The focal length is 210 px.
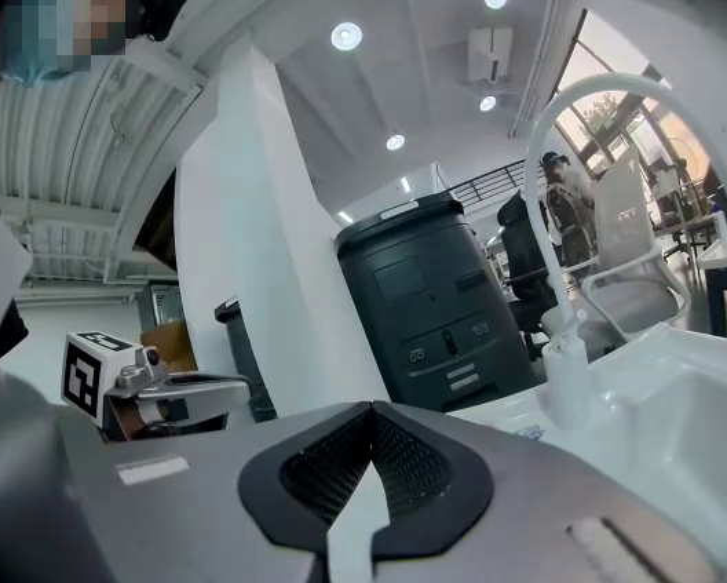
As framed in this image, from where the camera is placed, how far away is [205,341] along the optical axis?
3.262ft

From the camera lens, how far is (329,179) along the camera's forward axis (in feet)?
18.420

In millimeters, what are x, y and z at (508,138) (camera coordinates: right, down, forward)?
(4314, -4724, 4659)

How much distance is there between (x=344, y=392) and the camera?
17.05 inches

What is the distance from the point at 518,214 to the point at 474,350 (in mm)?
1126

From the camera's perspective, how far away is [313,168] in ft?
17.515

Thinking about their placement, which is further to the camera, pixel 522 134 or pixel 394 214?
pixel 522 134

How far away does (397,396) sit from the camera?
646mm

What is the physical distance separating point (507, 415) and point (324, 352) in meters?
0.360

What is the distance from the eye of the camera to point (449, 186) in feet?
17.757

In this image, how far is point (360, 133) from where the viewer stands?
4.762 meters

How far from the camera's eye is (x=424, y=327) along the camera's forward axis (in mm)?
649

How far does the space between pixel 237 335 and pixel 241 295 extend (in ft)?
1.934

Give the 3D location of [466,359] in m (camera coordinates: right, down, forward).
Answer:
(0.337, 0.221, 0.613)

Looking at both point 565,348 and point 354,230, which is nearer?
point 565,348

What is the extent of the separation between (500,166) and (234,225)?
6.942 metres

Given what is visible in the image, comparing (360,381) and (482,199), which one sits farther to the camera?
(482,199)

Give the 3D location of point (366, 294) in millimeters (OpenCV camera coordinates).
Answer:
(11, 9, 699)

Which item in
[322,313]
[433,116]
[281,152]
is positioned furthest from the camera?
[433,116]

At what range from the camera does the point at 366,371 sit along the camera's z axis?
0.557m

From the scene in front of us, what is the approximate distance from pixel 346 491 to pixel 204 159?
177.8cm

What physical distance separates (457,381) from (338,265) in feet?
1.803

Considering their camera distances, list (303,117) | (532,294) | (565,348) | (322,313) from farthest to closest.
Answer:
1. (303,117)
2. (532,294)
3. (322,313)
4. (565,348)
